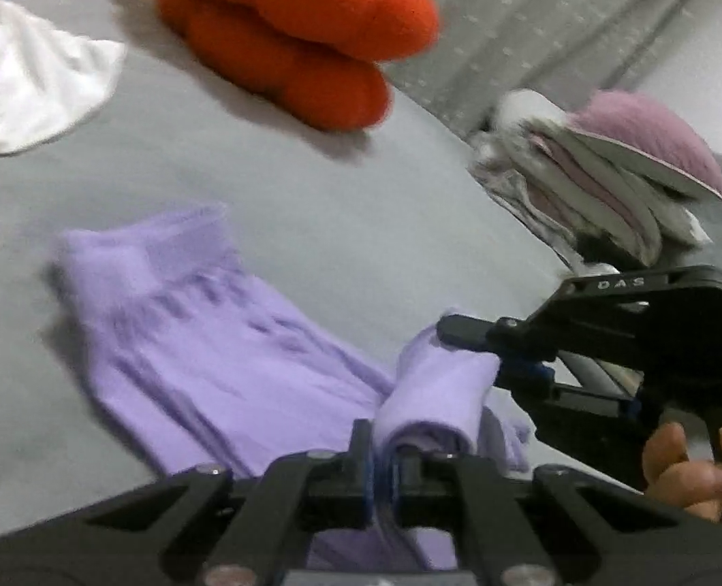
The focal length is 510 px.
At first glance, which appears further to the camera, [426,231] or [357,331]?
[426,231]

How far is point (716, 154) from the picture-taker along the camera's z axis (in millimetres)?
1314

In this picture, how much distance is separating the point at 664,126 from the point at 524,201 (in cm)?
37.2

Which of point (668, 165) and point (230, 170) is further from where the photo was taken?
point (668, 165)

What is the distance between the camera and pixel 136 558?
0.061m

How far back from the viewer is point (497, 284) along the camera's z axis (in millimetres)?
610

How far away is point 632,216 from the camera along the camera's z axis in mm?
1064

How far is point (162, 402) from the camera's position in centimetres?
17.5

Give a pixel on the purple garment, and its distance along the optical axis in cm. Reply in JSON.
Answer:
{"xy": [221, 348], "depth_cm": 21.1}

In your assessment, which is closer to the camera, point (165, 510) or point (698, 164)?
point (165, 510)

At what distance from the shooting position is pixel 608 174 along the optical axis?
102.7 cm

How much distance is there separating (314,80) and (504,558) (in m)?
0.559

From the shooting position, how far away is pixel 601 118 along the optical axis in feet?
3.143

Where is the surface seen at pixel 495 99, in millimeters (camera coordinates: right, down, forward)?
(637, -934, 2269)

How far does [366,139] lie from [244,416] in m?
0.577

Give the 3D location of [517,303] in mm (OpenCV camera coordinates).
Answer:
(193, 13, 610)

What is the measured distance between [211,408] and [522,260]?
70.7 centimetres

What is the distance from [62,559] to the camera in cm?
5.6
